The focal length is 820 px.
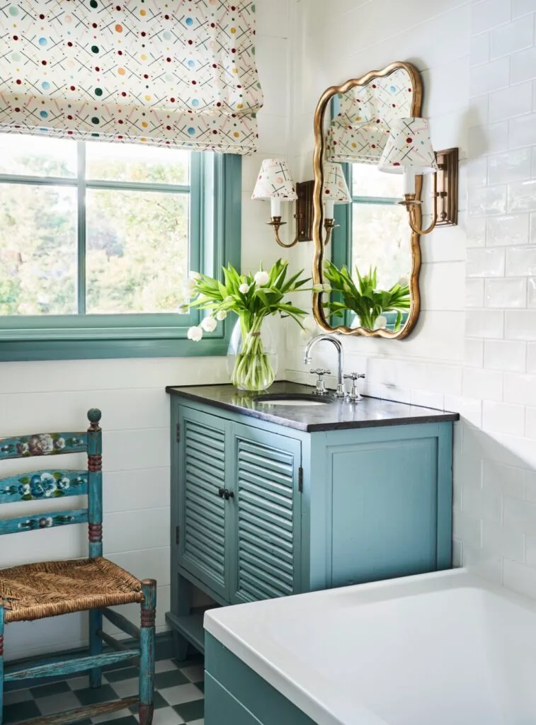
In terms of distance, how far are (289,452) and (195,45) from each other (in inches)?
63.8

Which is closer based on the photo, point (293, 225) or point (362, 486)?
point (362, 486)

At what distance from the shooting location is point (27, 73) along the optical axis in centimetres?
280

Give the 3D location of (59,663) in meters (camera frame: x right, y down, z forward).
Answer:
(-0.62, 0.89, 2.43)

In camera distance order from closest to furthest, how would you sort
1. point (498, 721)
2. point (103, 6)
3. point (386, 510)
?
point (498, 721), point (386, 510), point (103, 6)

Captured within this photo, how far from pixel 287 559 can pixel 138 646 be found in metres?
0.83

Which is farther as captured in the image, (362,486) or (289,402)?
(289,402)

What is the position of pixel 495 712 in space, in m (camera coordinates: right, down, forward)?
(0.56, 0.86, 2.01)

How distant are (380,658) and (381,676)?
1.9 inches

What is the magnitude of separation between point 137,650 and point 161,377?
1.05 m

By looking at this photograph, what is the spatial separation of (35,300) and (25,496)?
2.38ft

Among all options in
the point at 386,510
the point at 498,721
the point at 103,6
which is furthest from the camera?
the point at 103,6

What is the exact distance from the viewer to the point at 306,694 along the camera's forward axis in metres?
1.61

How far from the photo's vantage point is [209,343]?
129 inches

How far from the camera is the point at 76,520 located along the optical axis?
9.58 feet

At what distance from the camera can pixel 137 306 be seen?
10.6 feet

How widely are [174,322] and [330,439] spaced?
1.20 meters

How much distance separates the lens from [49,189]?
120 inches

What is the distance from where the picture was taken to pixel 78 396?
3.06m

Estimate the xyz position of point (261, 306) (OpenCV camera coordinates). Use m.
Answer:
(-0.02, -0.20, 3.00)

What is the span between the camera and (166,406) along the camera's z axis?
3225 millimetres

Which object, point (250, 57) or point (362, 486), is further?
point (250, 57)

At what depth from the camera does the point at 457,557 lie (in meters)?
2.49
